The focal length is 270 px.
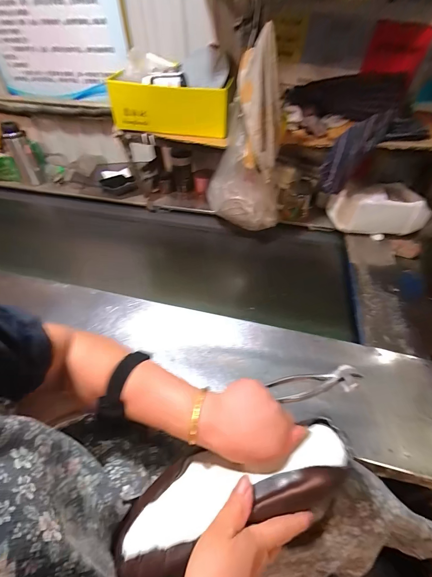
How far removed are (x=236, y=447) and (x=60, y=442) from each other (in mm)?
181

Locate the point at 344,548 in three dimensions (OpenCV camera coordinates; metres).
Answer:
(0.155, 0.313, 0.322)

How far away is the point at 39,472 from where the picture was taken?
0.717 feet

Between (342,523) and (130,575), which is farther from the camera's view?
(342,523)

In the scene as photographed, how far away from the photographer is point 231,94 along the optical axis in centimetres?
73.7

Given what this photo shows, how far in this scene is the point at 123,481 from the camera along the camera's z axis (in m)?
0.33

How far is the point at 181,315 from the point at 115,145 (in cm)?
91.7

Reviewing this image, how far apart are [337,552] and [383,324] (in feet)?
1.48

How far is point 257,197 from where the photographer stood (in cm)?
81.5

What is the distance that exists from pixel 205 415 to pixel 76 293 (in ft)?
1.67

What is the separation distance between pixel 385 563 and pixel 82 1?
189.1cm

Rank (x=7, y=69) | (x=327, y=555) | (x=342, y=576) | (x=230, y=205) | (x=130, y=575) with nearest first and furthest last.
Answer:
(x=130, y=575), (x=327, y=555), (x=342, y=576), (x=230, y=205), (x=7, y=69)

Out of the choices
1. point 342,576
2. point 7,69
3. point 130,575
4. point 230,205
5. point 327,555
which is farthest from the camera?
point 7,69

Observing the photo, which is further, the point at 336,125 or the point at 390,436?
the point at 336,125

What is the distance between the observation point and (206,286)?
975 mm

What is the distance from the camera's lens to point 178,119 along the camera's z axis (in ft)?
2.76

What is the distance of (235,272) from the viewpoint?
0.93 meters

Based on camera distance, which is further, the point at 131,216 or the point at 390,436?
the point at 131,216

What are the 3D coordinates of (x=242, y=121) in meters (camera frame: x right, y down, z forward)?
(0.070, -0.437, 0.703)

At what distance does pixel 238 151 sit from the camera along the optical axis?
2.369ft

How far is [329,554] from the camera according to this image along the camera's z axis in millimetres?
321

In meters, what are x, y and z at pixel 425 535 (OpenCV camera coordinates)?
(0.297, 0.350, 0.379)

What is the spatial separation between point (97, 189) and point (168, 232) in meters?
0.40
